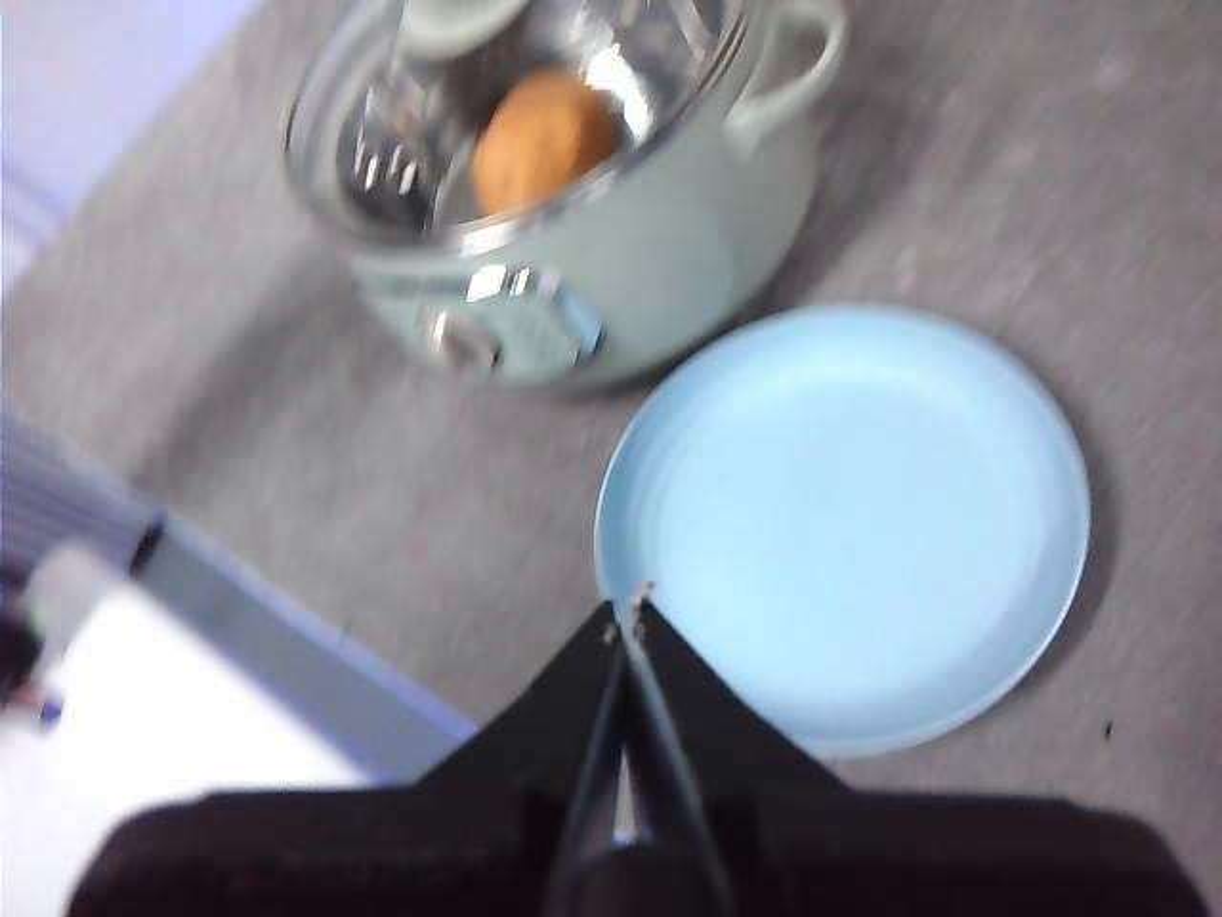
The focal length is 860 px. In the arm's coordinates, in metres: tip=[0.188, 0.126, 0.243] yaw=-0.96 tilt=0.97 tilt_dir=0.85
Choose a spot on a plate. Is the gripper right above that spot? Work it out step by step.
Plate: pixel (846, 497)
Where the gripper would land: (826, 839)
Offset right in the picture ≈ 0.026 m
Offset up in the picture ≈ 0.135 m
Picture right, in the arm's axes = (cos(yaw), sin(yaw)) = (cos(-0.96), sin(-0.96)) = (0.574, -0.819)
Picture up, in the arm's axes = (-sin(yaw), cos(yaw)) = (0.819, 0.574)
Move = offset right · picture right + offset up · picture up = 0.026 · (0.574, -0.819) + 0.135 · (0.819, 0.574) = (0.125, 0.056) m
Goal = tip + move = (0.188, 0.126) + (0.125, 0.056) = (0.313, 0.182) m
Distance to move = √(0.125² + 0.056²) = 0.137 m
Lined up (within 0.02 m)? 0.137 ≥ 0.02, so no
